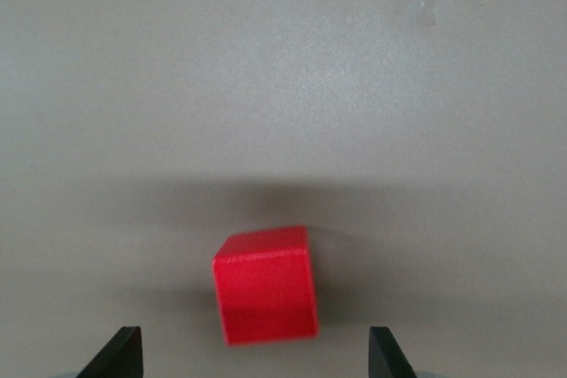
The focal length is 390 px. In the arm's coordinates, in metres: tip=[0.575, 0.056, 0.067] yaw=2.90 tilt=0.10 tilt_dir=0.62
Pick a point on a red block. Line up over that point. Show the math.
Red block: at (266, 285)
Where the gripper would land: (263, 308)
Offset right in the image ≈ 0.002 m
Offset up in the image ≈ 0.012 m
Image right, in the arm's axes = (cos(yaw), sin(yaw)) = (cos(2.90), sin(2.90)) = (-0.971, 0.239)
Image up, in the arm's axes = (-sin(yaw), cos(yaw)) = (-0.239, -0.971)
Move = offset right × image right + offset up × image up = 0.002 × (-0.971, 0.239) + 0.012 × (-0.239, -0.971) = (-0.005, -0.011) m
Target = tip + move = (0.575, 0.056) + (-0.005, -0.011) = (0.570, 0.045) m
Length of the move = √((-0.005)² + (-0.011)²) = 0.012 m
Lined up before the move (within 0.02 m)? 0.012 < 0.02, so yes
